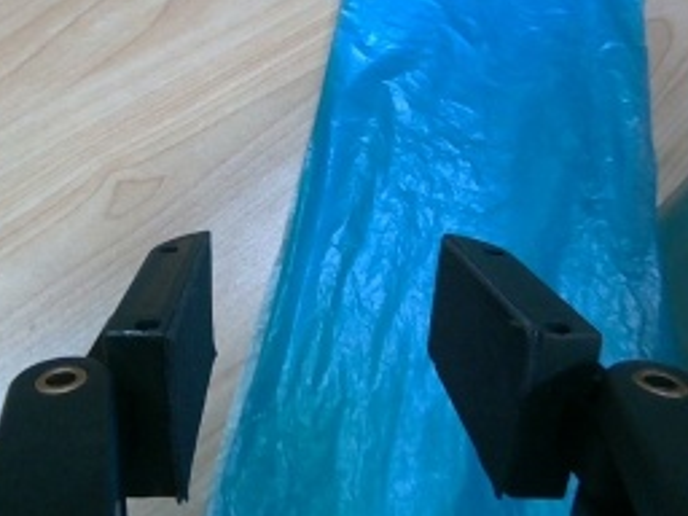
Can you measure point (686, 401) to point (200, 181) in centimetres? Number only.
14.2
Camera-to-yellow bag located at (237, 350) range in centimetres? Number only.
not found
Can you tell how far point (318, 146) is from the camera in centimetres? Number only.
19.3
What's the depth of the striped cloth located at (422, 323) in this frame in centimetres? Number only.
not visible
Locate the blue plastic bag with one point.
(388, 280)
